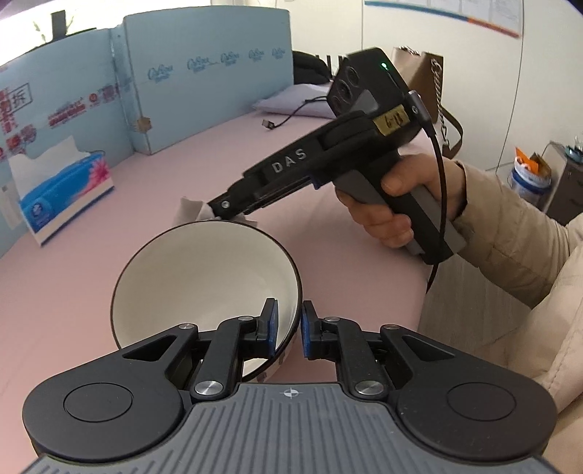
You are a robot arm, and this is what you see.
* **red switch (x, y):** Not in view
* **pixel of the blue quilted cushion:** No blue quilted cushion visible
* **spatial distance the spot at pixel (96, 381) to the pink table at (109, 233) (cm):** 28.9
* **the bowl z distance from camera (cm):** 17.3
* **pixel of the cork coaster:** Can't see any cork coaster
